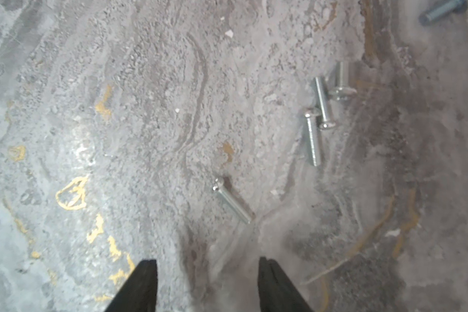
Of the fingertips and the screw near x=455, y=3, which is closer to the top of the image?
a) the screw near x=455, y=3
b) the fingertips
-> a
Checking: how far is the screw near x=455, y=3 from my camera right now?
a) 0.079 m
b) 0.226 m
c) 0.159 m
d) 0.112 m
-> d
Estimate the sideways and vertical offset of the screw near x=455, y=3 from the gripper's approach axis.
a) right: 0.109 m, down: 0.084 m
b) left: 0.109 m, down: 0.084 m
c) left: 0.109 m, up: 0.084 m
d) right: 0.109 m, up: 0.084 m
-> d
